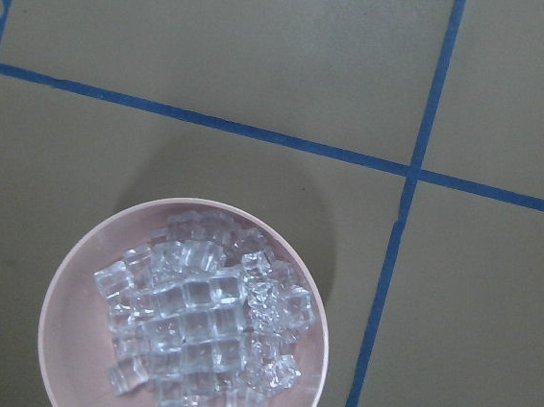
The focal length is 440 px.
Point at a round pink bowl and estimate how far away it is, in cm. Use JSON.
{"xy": [74, 344], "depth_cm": 33.7}
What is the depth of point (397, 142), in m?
0.39
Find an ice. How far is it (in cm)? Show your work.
Position in the image: (128, 373)
Edge pixels: (110, 381), (145, 368)
Size in pixels = sqrt((145 - 110)^2 + (381 - 368)^2) = 37 px
Physical size ≈ 3.0 cm
Depth = focal length * physical size / size in pixels = 440 * 3.0 / 37 = 35.7 cm
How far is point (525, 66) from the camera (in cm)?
38.8
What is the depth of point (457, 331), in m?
0.39
